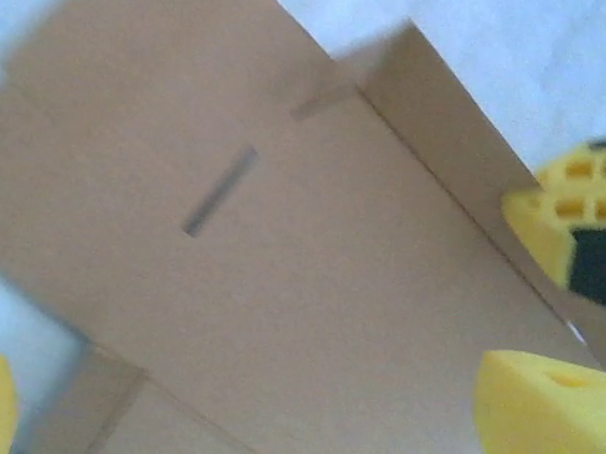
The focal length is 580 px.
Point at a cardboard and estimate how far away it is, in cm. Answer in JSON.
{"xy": [321, 318], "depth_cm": 23.5}
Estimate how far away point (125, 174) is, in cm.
20.0
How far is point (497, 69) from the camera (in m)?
0.382
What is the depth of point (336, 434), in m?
0.238
